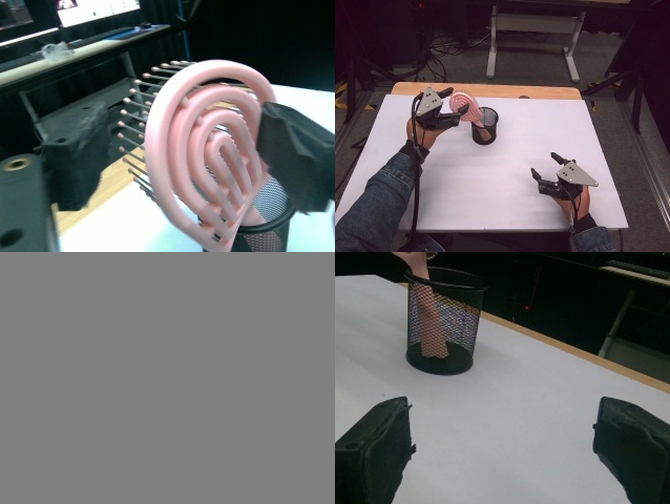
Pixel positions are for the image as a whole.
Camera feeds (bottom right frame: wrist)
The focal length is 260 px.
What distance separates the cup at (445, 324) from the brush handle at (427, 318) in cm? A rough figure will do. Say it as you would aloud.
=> two centimetres
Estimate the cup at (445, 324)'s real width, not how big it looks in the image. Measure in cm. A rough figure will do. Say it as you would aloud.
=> eight centimetres
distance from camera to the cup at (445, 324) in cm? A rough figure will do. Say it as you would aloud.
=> twenty-seven centimetres
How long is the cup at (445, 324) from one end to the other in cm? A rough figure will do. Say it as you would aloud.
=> twelve centimetres
